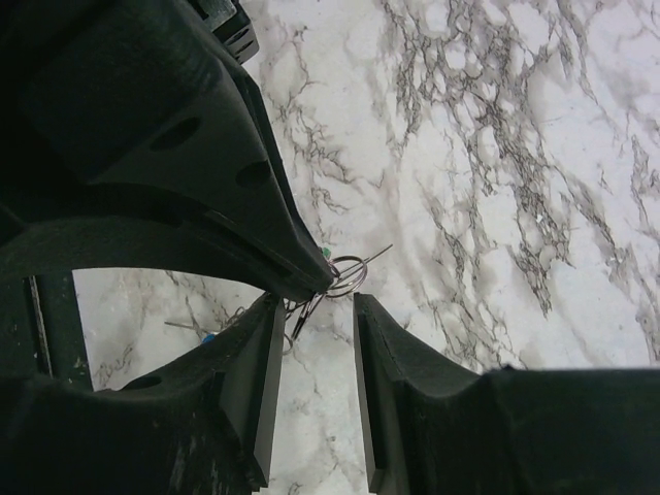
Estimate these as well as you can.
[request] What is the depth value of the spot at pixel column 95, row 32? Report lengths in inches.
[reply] About 1.7 in.
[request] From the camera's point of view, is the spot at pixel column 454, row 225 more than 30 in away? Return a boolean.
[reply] False
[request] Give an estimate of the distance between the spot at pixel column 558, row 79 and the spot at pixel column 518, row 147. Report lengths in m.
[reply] About 0.093 m.
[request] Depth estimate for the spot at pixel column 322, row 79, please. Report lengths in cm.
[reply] About 35.5 cm.
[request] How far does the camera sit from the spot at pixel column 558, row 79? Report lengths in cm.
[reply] About 40.5 cm.
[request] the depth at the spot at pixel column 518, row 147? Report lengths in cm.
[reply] About 38.4 cm.
